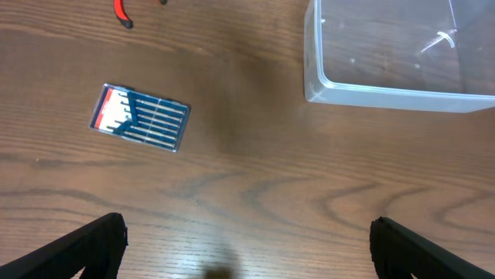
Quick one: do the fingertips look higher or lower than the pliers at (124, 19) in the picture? Lower
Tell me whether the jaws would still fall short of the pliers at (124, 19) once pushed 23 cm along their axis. Yep
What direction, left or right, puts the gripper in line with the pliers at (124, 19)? Left
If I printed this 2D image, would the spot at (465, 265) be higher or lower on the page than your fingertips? Lower
